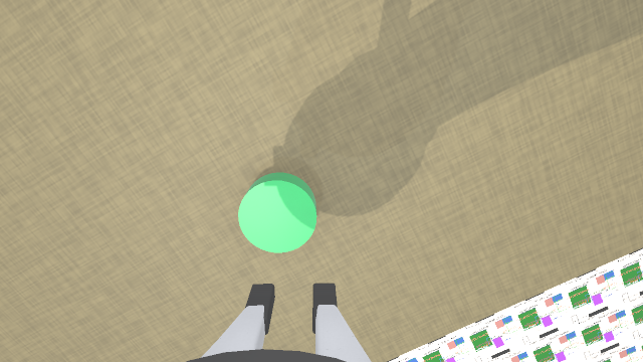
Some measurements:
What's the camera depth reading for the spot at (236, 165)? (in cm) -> About 20.1 cm
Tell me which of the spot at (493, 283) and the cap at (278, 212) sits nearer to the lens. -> The cap at (278, 212)
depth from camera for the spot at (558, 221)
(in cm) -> About 22.1 cm
